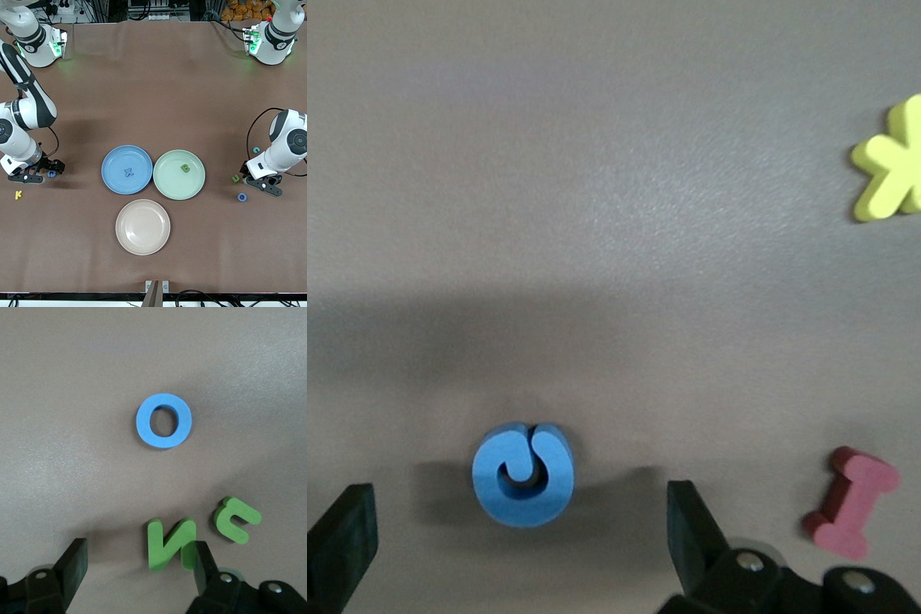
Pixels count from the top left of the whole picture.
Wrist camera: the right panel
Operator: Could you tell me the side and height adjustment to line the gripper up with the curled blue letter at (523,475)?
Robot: 1mm to the right, then 11mm up
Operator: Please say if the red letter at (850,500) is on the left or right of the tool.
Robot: right
